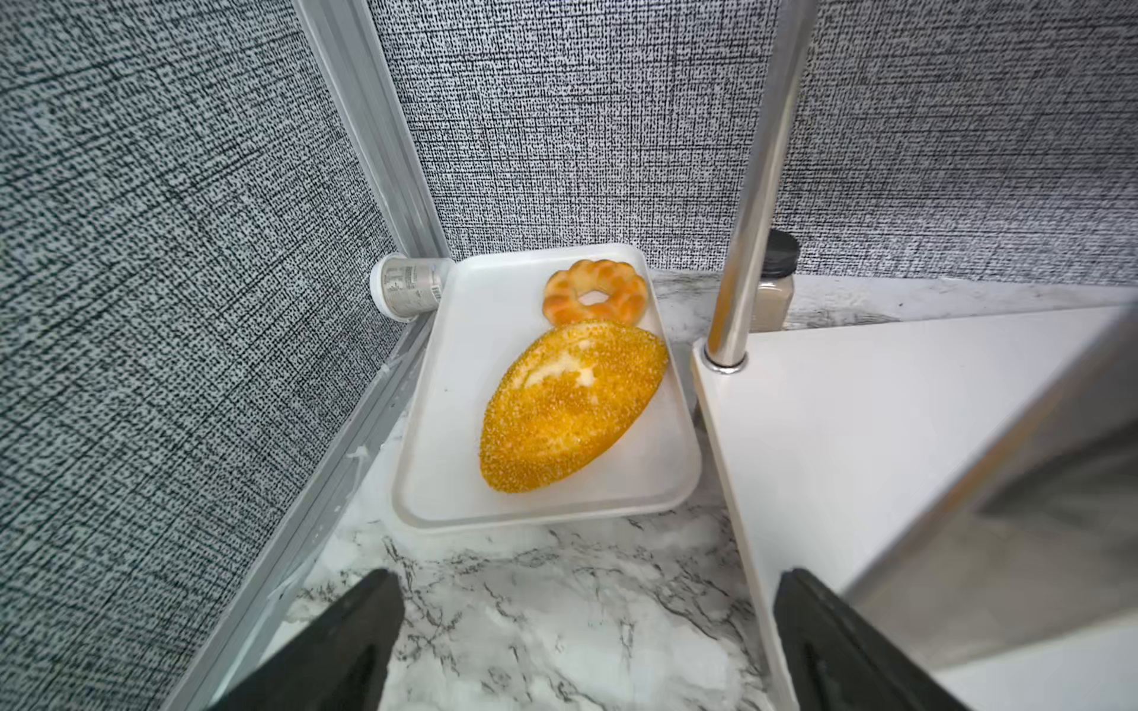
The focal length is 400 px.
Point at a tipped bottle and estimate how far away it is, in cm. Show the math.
Location: (405, 288)
Edges: (369, 286), (442, 291)
Size in the image = √((442 − 369)² + (291 − 286)²) = 73 px
Real size ≈ 7.5 cm
Distance = focal length × real size / size in the image = 400 × 7.5 / 73 = 41.1 cm
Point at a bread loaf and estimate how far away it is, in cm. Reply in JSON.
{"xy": [571, 405], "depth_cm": 26.4}
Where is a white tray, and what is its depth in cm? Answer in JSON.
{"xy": [431, 400], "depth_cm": 33.4}
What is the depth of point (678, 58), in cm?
36.0
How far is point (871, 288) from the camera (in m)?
0.400
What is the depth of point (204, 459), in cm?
28.3
